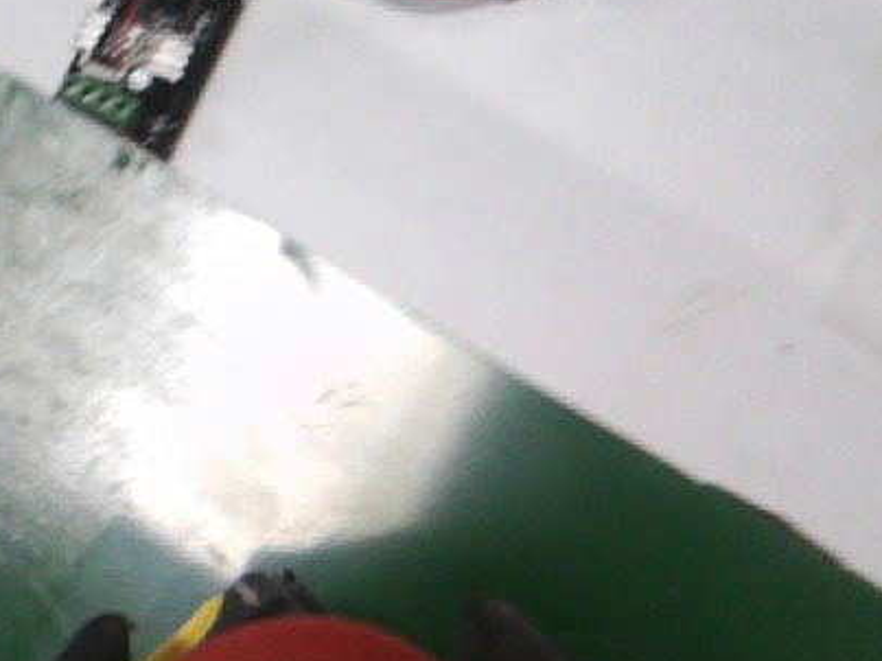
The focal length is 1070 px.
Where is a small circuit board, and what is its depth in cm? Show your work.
Position in the image: (147, 58)
Opposite edges: (98, 10), (213, 67)
Apparent size = √((213 - 98)² + (67 - 10)²) = 128 px
Actual size ≈ 3.3 cm
Distance from the camera = focal length · actual size / apparent size = 1070 · 3.3 / 128 = 27.6 cm
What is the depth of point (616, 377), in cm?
27.1
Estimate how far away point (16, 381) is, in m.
0.208
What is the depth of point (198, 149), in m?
0.286
